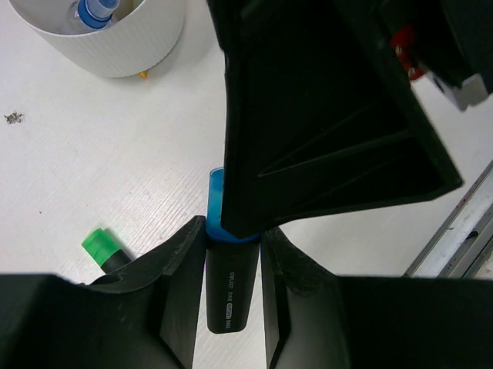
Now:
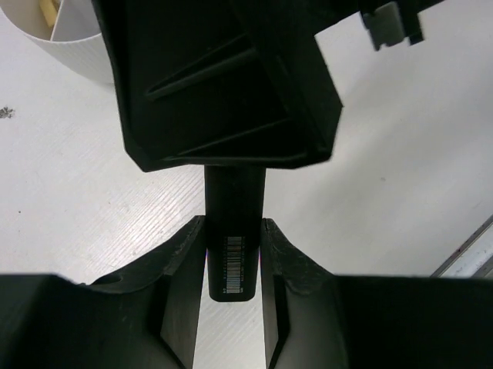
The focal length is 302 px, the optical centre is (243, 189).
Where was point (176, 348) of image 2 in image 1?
on the gripper
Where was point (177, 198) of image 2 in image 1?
[197, 180]
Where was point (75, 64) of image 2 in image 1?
[88, 57]
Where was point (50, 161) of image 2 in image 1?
[66, 160]
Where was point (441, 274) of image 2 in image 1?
[453, 221]
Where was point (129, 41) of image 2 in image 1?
moved
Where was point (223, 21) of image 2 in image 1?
moved
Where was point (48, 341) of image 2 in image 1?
on the gripper
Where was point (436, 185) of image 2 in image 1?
hidden
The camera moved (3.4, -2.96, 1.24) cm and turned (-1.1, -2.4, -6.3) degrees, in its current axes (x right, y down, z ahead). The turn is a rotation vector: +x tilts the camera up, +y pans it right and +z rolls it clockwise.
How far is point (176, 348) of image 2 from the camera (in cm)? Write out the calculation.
Same point in image 1: it moves with the camera, so can't triangulate
Depth: about 8.3 cm
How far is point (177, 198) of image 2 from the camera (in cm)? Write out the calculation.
Same point in image 1: (197, 180)
Lens distortion: small
Corrected for the turn = (197, 180) rotated by (1.1, 2.4, 6.3) degrees = (211, 170)
Shift in x = 211 - 177 = 34 px
Pixels from centre = 211 - 243 = -32 px
Depth = (focal length * move right - pixels from centre * move ahead) / shift = (302 * 3.4 - (-32) * 1.24) / 34 = (1026.8 - (-39.68)) / 34 = 1066.48 / 34 = 31.4 cm
